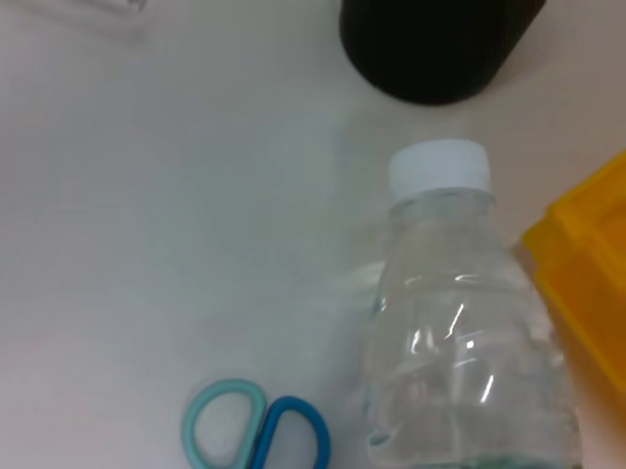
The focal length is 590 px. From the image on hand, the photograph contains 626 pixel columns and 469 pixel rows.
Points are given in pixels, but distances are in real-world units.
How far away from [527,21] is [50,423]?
0.756ft

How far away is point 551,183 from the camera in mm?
269

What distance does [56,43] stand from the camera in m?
0.256

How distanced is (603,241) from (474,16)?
9.3 centimetres

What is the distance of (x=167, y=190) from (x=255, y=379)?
8.4cm

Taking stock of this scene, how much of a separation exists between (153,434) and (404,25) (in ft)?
0.582

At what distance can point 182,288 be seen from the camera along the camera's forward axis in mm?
230

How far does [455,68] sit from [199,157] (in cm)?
11.3

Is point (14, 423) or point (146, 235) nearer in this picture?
point (14, 423)

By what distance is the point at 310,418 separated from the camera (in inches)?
8.57

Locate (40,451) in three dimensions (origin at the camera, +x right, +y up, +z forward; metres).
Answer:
(-0.096, -0.074, 0.205)

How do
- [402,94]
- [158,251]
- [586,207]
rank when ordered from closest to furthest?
[586,207] → [158,251] → [402,94]

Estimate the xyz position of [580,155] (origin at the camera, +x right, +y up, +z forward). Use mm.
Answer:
(120, 37, 276)

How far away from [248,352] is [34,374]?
7.6cm

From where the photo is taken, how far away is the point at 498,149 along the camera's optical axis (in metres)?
0.270

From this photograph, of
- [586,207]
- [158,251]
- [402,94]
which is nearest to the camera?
[586,207]

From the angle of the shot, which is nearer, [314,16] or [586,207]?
[586,207]

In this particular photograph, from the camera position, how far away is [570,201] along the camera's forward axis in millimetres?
197

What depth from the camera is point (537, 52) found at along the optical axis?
291 mm

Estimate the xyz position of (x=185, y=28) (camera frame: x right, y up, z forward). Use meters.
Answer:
(-0.060, 0.093, 0.267)

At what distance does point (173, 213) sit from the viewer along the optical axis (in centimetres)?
23.9

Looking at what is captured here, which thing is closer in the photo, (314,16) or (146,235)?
(146,235)

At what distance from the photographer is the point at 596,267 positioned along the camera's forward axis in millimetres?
194
